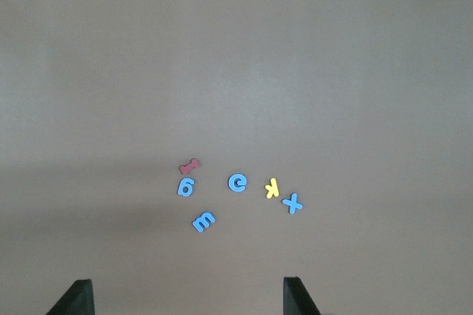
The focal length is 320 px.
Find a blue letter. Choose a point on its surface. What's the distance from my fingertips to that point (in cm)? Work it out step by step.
Where the fingertips would meet: at (189, 282), depth: about 16.4 cm
Blue letter: at (201, 222), depth: about 57.5 cm
Forward = object depth - fingertip depth = 57.5 - 16.4 = 41.1 cm
Right of the fingertips: about -0.6 cm
Down from the fingertips: about 4.2 cm
Straight-line distance = sqrt(forward^2 + right^2 + down^2) = sqrt(41.1^2 + (-0.6)^2 + 4.2^2) = 41.3 cm
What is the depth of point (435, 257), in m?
0.60
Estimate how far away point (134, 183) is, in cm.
56.6
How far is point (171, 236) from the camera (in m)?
0.58
